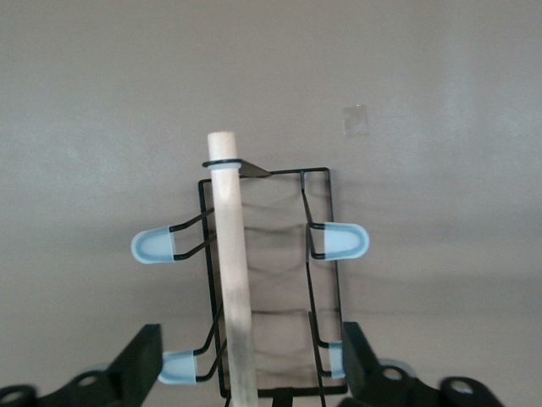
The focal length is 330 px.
gripper line to the wooden rod, vertical (wrist cam): Up: 8 cm.
the wooden rod distance from lens: 15 cm.
the wooden rod left or right of hand: Left.
